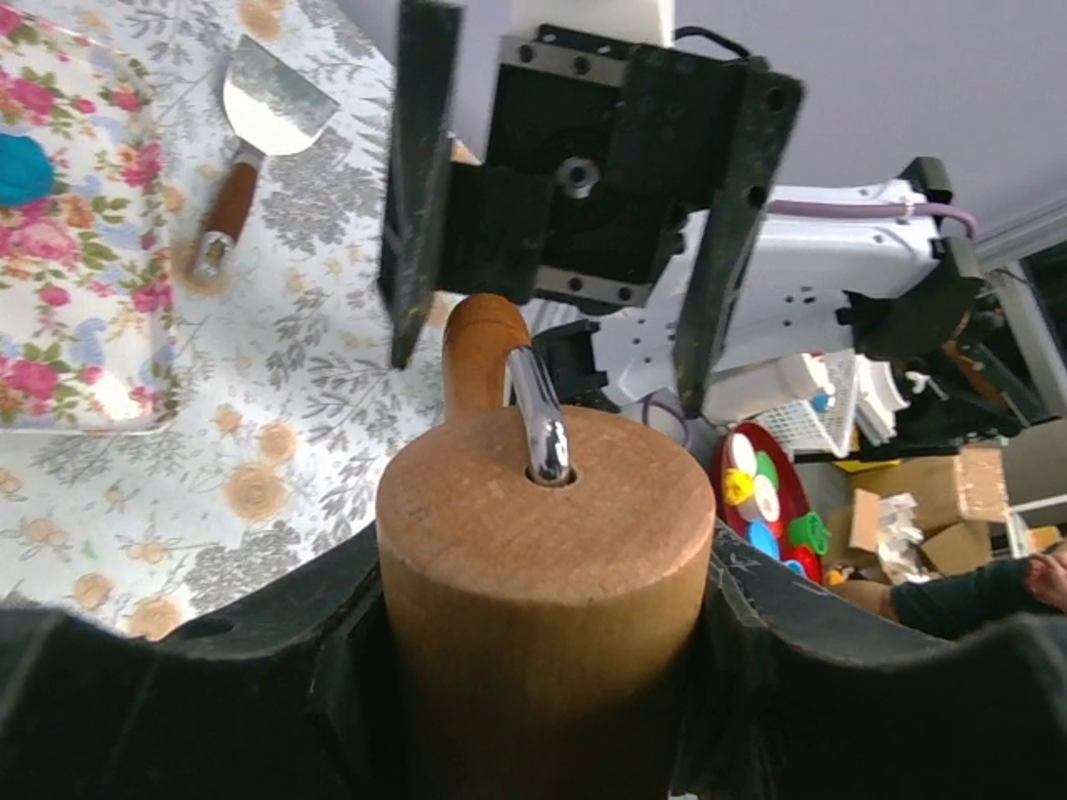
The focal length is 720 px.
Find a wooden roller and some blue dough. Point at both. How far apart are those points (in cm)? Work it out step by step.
Wooden roller: at (539, 575), depth: about 7.0 cm
Blue dough: at (14, 170), depth: about 42.3 cm
Gap in the image plane: about 36.3 cm
Depth gap = 42.3 - 7.0 = 35.3 cm
Straight-line distance = sqrt(gap in the image plane^2 + depth gap^2) = sqrt(36.3^2 + 35.3^2) = 50.6 cm
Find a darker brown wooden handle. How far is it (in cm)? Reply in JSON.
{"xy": [235, 199], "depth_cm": 54.3}
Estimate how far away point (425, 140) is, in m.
0.233
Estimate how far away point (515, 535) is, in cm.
7.5
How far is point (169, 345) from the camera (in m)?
0.473
